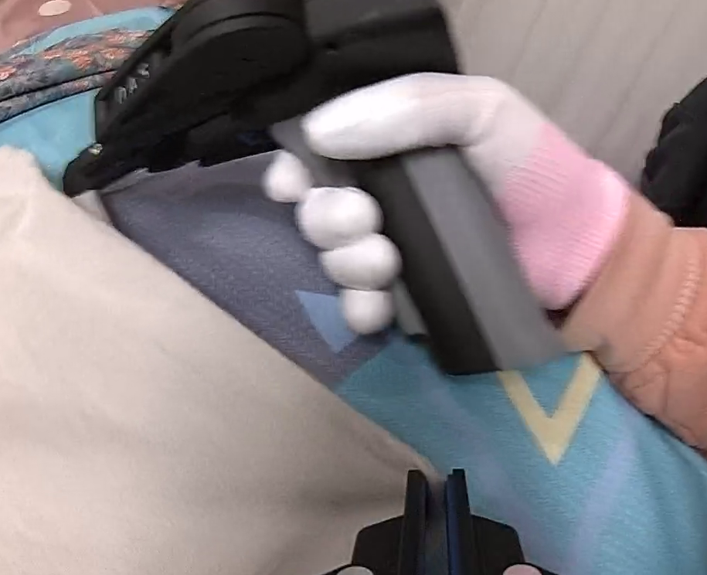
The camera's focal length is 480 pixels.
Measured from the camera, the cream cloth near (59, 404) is 5.2 inches away.
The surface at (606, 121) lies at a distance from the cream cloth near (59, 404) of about 44.1 inches.
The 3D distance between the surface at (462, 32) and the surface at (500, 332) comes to 44.1 inches.
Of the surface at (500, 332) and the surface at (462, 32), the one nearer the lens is the surface at (500, 332).
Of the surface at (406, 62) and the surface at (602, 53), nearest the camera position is the surface at (406, 62).
